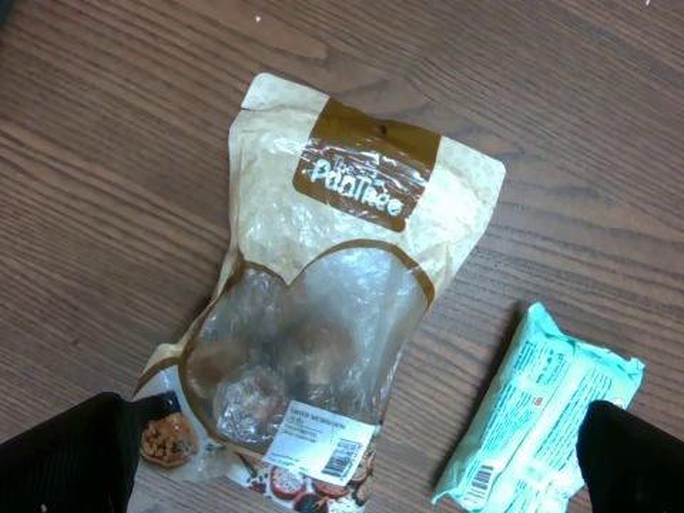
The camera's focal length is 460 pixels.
[request] If the image were rotated 90 degrees clockwise, would the snack pouch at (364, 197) be below or above the mint-green packet at (513, 472)?
[reply] above
[request] If the photo is rotated 180 degrees, on which side of the mint-green packet at (513, 472) does the snack pouch appear, right or left?
[reply] right
